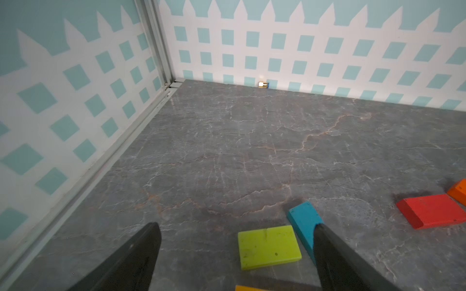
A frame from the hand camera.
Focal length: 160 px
real length of the green block seen at column 269, row 246 - 2.3 in
farther from viewpoint the green block seen at column 269, row 246 vs the red block seen at column 428, row 211 - the red block
the red block seen at column 428, row 211 to the green block seen at column 269, row 246 straight line - 7.7 in
